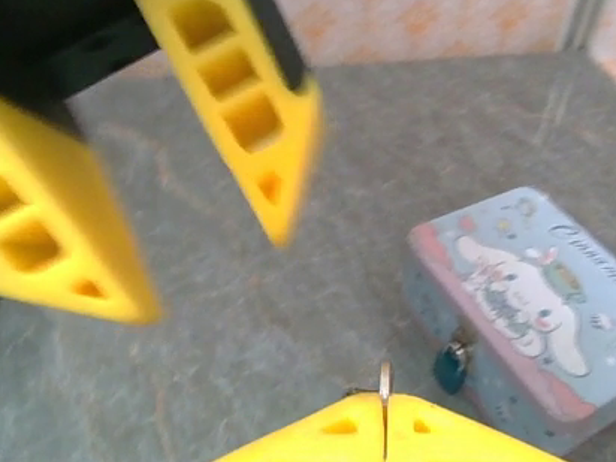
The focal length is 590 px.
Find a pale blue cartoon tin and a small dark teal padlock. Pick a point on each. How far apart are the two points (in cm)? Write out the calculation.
Pale blue cartoon tin: at (540, 323), depth ≈ 38.0 cm
Small dark teal padlock: at (450, 367), depth ≈ 40.7 cm
Gap across the image ≈ 6.6 cm
Depth gap = 40.7 - 38.0 = 2.7 cm
Distance = sqrt(gap across the image^2 + depth gap^2) = sqrt(6.6^2 + 2.7^2) = 7.1 cm
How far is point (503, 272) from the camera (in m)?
0.409
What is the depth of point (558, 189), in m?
0.605
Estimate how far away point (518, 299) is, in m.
0.393
